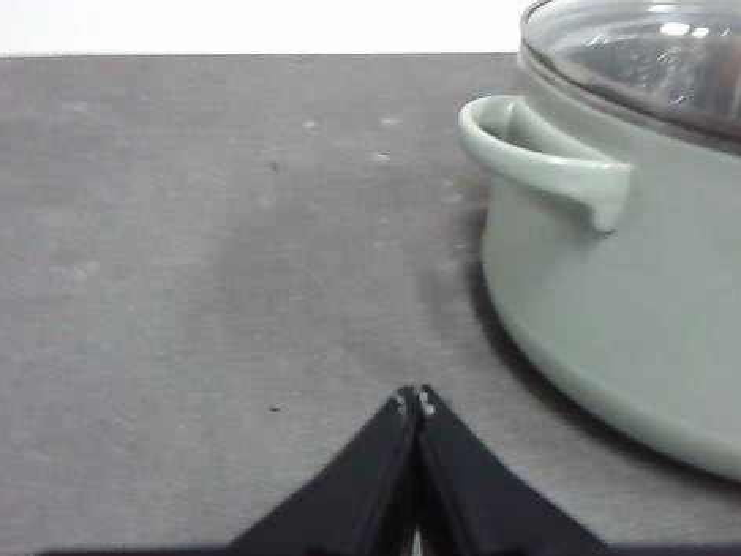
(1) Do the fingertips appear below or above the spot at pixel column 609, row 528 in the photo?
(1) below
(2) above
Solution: (2) above
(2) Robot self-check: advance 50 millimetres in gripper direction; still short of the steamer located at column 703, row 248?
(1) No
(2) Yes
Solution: (2) Yes
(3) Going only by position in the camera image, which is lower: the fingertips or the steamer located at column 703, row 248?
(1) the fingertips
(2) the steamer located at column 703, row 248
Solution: (1) the fingertips
